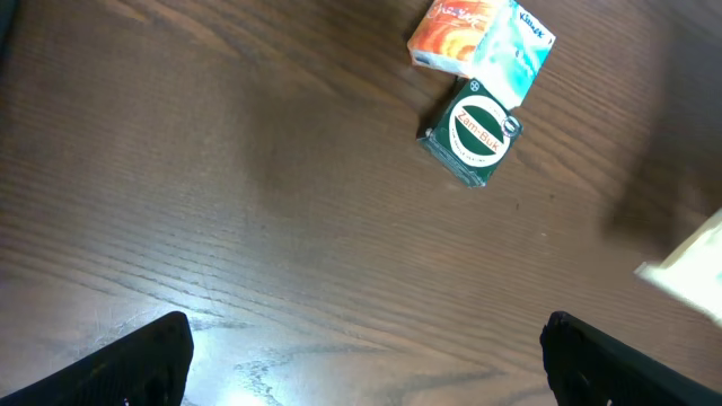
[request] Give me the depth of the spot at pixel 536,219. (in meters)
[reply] I'd say 0.33 meters.
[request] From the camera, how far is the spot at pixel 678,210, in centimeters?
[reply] Roughly 38 centimeters.
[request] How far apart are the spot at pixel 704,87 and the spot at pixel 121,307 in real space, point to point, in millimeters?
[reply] Best guess: 578 millimeters.
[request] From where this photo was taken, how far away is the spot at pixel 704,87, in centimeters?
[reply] It's 39 centimeters away.
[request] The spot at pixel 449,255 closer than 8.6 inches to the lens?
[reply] no
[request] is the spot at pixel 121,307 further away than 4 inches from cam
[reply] yes
